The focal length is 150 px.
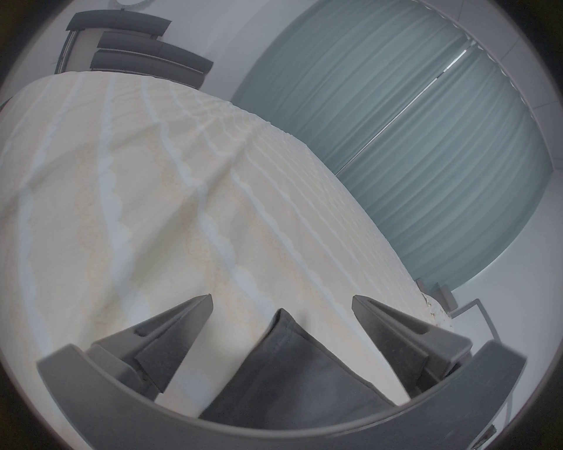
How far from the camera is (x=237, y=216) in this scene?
0.506ft

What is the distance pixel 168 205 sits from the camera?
10.5 centimetres

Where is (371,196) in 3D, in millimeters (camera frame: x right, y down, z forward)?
(792, -255, 1201)

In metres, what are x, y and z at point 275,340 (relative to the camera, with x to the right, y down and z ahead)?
(-0.004, 0.085, 0.096)

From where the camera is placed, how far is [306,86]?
1150 mm

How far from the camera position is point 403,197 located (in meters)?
1.061

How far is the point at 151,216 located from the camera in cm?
9.0

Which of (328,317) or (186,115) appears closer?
(328,317)

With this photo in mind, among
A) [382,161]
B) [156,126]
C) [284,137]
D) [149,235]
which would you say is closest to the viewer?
[149,235]

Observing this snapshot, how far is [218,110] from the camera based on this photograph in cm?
33.7

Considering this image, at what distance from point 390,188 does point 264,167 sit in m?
1.284

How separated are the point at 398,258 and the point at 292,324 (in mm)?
1002

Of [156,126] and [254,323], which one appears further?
[156,126]

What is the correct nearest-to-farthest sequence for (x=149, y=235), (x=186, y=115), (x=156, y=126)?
(x=149, y=235), (x=156, y=126), (x=186, y=115)

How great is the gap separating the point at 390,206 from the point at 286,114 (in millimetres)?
1336

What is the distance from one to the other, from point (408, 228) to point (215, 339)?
155.9 centimetres

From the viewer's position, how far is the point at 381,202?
3.840ft

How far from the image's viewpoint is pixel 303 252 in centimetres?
19.2

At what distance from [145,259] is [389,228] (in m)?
1.540

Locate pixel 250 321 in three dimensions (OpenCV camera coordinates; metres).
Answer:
(-0.022, 0.070, 0.098)

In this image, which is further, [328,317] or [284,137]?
[284,137]

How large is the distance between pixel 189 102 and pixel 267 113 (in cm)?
151.6

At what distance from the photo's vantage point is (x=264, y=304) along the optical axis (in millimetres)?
114
